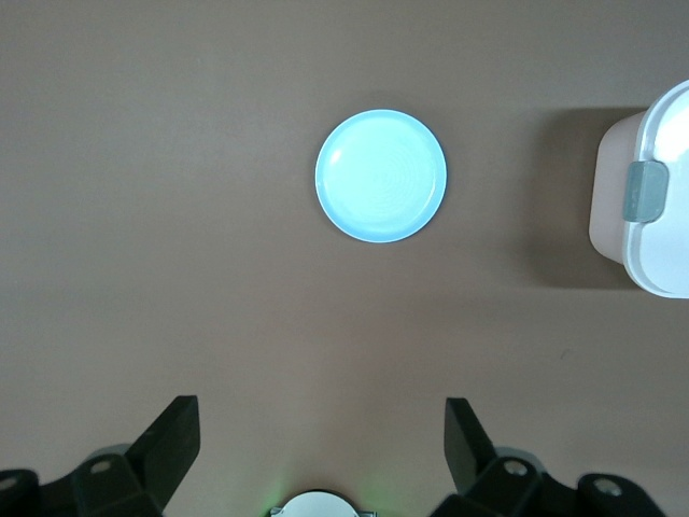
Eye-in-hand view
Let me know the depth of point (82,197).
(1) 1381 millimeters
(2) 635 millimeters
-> (2)
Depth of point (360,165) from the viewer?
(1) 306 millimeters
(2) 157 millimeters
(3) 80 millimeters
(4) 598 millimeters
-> (4)
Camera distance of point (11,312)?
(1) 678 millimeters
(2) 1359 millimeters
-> (1)
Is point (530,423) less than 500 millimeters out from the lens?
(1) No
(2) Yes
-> (1)
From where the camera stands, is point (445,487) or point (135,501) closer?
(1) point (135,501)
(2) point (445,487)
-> (1)
